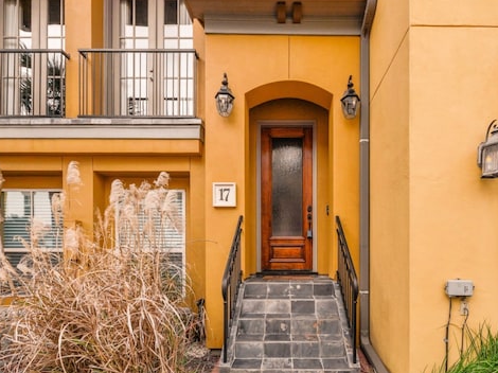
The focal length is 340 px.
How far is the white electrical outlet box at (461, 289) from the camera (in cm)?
291.2
